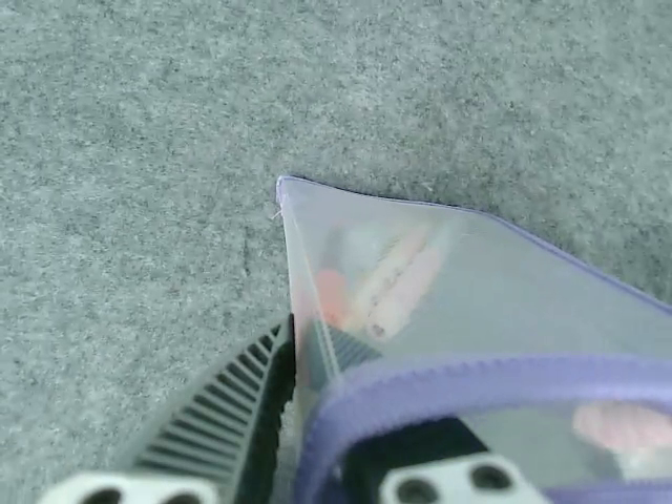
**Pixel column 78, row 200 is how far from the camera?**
Approx. 26.3 centimetres.

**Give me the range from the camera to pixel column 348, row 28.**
Approx. 29.4 centimetres.

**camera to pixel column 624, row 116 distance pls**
Approx. 31.8 centimetres.

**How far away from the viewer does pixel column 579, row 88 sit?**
Approx. 31.5 centimetres.

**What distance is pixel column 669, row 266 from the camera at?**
Approx. 31.3 centimetres.

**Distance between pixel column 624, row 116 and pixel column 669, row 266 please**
Approx. 10.4 centimetres.

